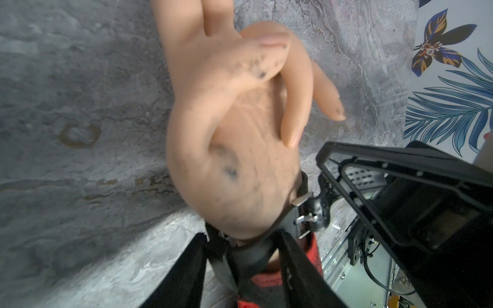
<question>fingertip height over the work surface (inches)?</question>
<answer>About 1.5 inches</answer>
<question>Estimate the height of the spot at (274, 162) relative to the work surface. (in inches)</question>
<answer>About 1.9 inches</answer>
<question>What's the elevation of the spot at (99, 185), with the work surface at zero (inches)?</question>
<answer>About 0.0 inches</answer>
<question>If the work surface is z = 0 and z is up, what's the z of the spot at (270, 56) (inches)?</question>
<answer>About 2.3 inches</answer>
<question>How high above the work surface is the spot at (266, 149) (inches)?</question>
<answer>About 1.9 inches</answer>
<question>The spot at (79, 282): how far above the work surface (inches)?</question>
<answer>About 0.0 inches</answer>
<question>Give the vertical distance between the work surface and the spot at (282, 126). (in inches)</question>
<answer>About 1.9 inches</answer>
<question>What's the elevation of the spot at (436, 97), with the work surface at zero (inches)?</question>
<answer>About 1.4 inches</answer>
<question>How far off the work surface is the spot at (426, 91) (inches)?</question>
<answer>About 0.7 inches</answer>
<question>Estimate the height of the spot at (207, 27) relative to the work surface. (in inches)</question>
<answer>About 1.2 inches</answer>
